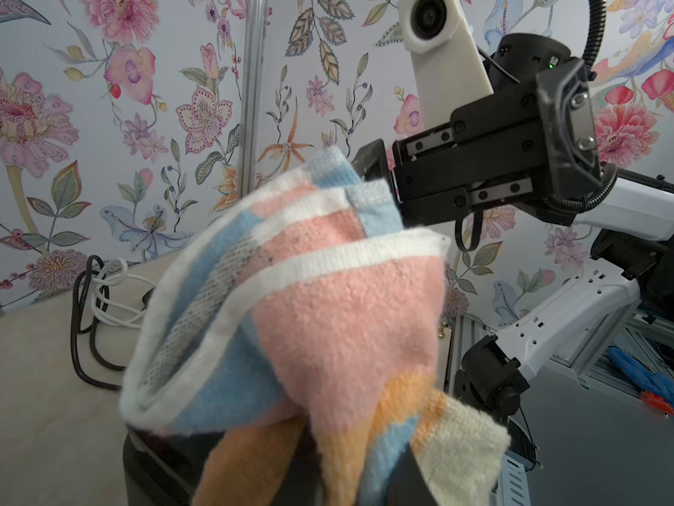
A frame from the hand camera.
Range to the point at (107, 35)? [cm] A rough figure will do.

51 cm

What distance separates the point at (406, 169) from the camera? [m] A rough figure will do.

0.20 m

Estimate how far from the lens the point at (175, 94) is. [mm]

652 mm

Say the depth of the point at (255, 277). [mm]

66 mm

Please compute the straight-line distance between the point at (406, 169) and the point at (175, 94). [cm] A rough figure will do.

67 cm

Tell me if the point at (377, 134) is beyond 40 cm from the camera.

Yes

